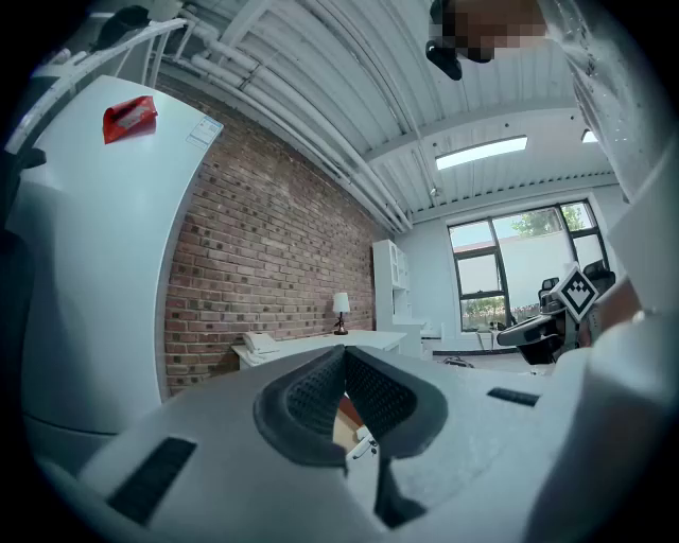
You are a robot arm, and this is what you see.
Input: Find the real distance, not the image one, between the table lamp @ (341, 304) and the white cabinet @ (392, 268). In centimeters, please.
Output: 103.9
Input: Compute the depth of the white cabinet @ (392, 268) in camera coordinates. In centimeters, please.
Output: 210.7
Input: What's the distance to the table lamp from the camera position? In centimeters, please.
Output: 139.5
